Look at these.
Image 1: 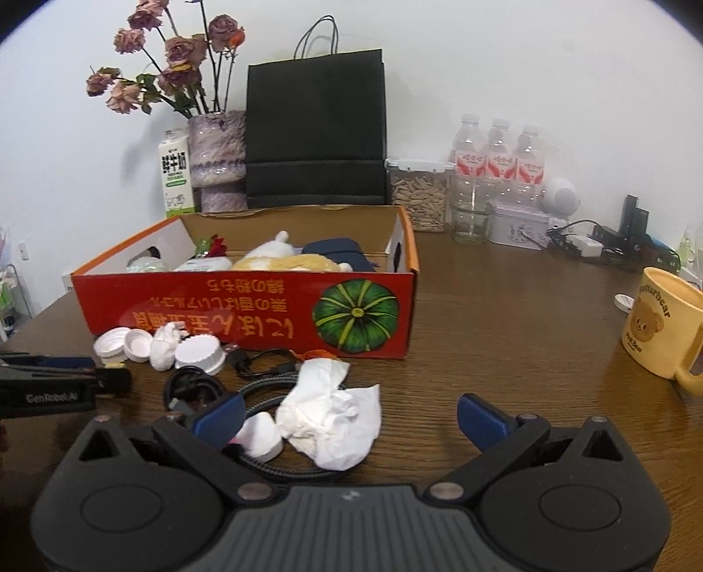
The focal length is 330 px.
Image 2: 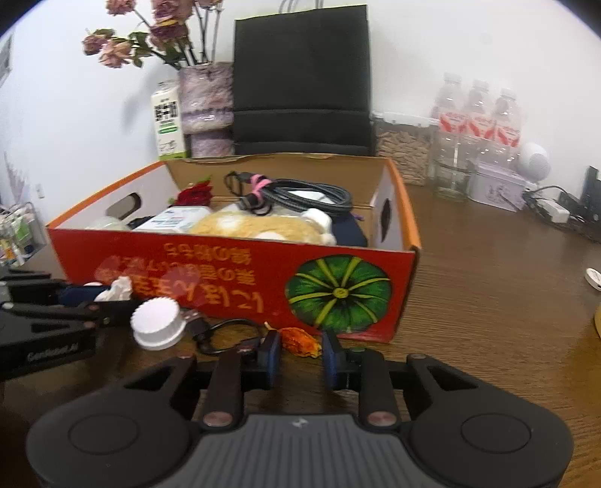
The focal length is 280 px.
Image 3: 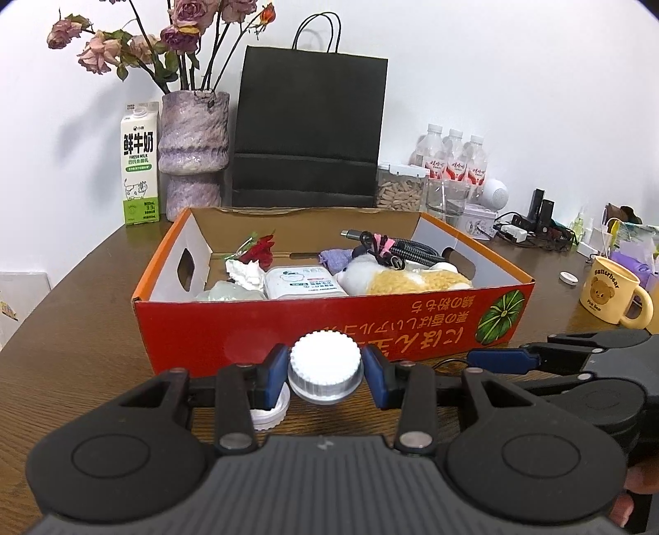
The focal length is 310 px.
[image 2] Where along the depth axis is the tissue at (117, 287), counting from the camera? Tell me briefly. About 180 millimetres from the camera.
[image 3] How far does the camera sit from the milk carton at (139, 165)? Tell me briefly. Roughly 464 millimetres.
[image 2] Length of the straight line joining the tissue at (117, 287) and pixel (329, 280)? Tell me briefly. 159 millimetres or so.
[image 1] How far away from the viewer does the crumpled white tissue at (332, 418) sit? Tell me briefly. Around 161 millimetres.
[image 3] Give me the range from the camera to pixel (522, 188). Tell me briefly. Roughly 737 millimetres.
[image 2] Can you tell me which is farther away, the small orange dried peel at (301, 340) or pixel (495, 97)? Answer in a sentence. I'd go with pixel (495, 97).
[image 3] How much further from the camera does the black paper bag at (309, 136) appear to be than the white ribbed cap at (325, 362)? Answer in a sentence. My estimate is 351 millimetres.
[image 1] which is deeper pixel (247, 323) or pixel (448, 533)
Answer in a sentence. Pixel (247, 323), it's more distant.
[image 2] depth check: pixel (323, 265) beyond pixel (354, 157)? No.
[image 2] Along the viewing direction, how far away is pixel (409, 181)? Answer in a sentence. It's about 456 millimetres away.
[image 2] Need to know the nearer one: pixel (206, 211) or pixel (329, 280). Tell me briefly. Looks like pixel (329, 280).
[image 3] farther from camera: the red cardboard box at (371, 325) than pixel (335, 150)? No.
